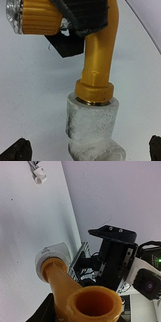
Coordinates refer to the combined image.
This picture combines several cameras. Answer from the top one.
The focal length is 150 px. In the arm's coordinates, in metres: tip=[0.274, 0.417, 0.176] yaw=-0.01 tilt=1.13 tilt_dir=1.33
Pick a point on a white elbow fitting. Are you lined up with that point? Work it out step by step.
White elbow fitting: pixel (92, 126)
Where the gripper would land if lowered straight down: (89, 148)
Offset right in the image ~ 0.000 m
Offset up in the image ~ 0.015 m
Image right, in the arm's axes = (cos(yaw), sin(yaw)) = (cos(-0.01), sin(-0.01)) = (1.000, -0.010)
Image up, in the arm's axes = (-sin(yaw), cos(yaw)) = (0.010, 1.000)
Move = offset right * image right + offset up * image up = 0.000 * (1.000, -0.010) + 0.015 * (0.010, 1.000) = (0.000, 0.015) m
Target = tip + move = (0.274, 0.417) + (0.000, 0.015) = (0.274, 0.432) m
Distance to move = sqrt(0.000**2 + 0.015**2) = 0.015 m
Lined up (within 0.02 m)? 0.015 < 0.02, so yes
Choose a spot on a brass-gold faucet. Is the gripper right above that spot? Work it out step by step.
Brass-gold faucet: pixel (99, 52)
Where the gripper would land if lowered straight down: (89, 148)
Offset right in the image ~ -0.010 m (measured parallel to the ground, though from here the point appears right of the landing spot)
Offset up in the image ~ 0.054 m
Image right, in the arm's axes = (cos(yaw), sin(yaw)) = (cos(-0.01), sin(-0.01)) = (1.000, -0.010)
Image up, in the arm's axes = (-sin(yaw), cos(yaw)) = (0.010, 1.000)
Move = offset right * image right + offset up * image up = -0.010 * (1.000, -0.010) + 0.054 * (0.010, 1.000) = (-0.009, 0.054) m
Target = tip + move = (0.274, 0.417) + (-0.009, 0.054) = (0.265, 0.471) m
Distance to move = sqrt((-0.009)**2 + 0.054**2) = 0.055 m
Lined up (within 0.02 m)? 0.055 >= 0.02, so no
